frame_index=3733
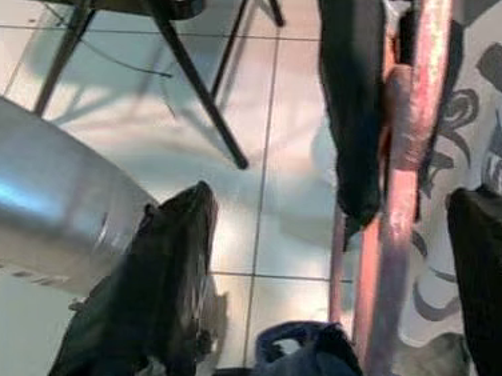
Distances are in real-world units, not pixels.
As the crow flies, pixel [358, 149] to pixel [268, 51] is 1073 mm.
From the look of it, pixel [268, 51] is 1139 mm from the camera.
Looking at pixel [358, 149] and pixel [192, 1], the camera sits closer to pixel [358, 149].
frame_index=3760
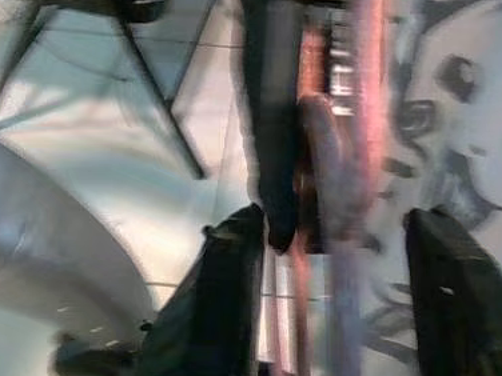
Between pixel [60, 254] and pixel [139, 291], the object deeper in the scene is pixel [139, 291].
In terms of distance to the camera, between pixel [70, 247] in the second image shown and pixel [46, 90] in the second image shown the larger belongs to pixel [46, 90] in the second image shown.
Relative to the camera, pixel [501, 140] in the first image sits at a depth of 346 mm.
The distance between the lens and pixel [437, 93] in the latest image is 321 mm.
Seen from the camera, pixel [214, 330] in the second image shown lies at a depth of 77 mm.
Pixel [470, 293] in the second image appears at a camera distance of 79 mm.
